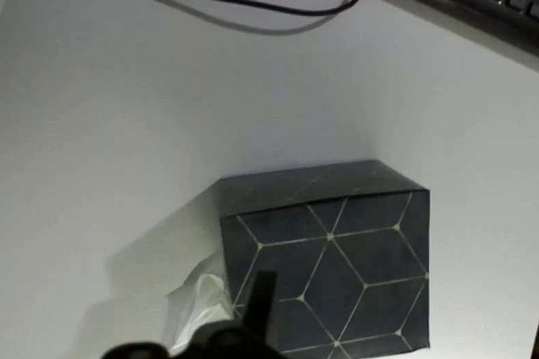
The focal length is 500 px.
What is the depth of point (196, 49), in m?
0.362
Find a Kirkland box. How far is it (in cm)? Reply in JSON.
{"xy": [322, 223], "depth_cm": 30.1}
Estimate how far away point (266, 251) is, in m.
0.299
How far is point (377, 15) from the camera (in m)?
0.379
